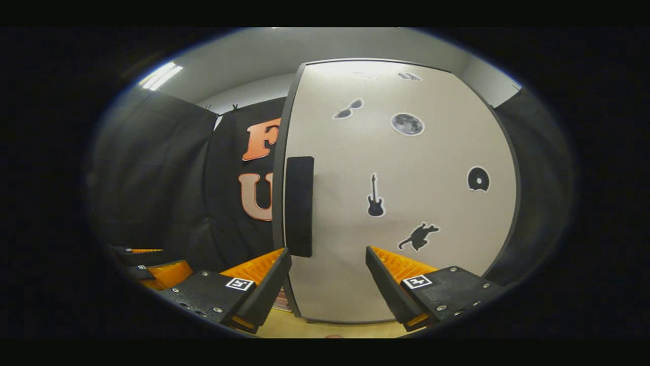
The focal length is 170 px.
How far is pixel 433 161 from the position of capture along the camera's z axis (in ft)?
0.590

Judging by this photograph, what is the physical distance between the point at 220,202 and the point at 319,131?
1015mm

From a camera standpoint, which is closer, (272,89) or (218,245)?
(218,245)

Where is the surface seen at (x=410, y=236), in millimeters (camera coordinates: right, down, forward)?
(106, 69, 173)

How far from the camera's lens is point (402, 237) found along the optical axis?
0.175 metres

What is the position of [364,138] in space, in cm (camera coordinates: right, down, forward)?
(5.2, -7.4, 20.2)

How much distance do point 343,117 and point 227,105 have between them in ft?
7.412

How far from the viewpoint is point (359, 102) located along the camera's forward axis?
0.702 ft

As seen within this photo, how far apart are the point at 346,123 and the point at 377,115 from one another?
4.8 centimetres

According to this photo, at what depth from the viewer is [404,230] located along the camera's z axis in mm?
176

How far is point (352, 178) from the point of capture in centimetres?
19.7

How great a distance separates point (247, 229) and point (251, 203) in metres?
0.190

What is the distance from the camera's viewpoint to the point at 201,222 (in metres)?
0.769

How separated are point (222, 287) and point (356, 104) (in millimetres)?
281

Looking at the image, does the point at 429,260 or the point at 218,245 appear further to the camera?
the point at 218,245

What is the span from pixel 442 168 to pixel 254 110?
1.220 m

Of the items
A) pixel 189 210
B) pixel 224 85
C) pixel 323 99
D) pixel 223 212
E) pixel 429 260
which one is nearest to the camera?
pixel 429 260

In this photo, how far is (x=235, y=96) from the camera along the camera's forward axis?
1625 mm

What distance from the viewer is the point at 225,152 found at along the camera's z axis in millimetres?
935

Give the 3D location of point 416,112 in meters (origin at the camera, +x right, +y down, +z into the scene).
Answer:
(0.139, -0.130, 0.195)

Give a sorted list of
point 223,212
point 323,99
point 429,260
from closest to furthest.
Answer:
point 429,260 < point 323,99 < point 223,212

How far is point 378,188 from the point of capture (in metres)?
0.190

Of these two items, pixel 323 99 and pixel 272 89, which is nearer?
pixel 323 99
